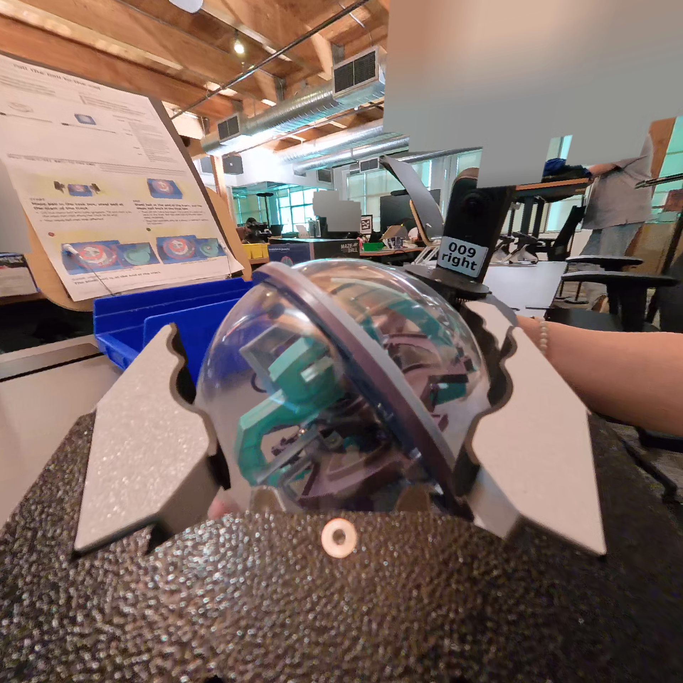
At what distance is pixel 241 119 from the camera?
188.50 inches

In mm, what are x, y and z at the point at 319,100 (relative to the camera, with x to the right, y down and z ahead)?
(-305, -3314, 3934)

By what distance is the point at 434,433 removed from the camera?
3.43 inches

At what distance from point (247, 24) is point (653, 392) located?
464.9 centimetres

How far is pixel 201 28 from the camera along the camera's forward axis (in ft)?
11.83

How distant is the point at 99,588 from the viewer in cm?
4.7

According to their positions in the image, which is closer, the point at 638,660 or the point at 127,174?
the point at 638,660

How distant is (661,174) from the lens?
4.80 meters

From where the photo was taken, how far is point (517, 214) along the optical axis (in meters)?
3.73

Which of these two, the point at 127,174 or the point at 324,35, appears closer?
the point at 127,174

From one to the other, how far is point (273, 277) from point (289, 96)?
6392 millimetres

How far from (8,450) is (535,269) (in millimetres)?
1626

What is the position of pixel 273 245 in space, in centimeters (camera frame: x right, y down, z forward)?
(-17.2, -24.0, 72.0)

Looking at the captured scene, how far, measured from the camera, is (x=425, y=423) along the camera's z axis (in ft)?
0.28

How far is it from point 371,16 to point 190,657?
5253 mm

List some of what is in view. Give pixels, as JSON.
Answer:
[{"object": "blue bin", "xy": [155, 314]}, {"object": "clear maze ball", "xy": [340, 377]}]

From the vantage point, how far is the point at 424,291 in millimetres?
137

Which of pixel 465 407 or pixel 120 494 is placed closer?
pixel 120 494
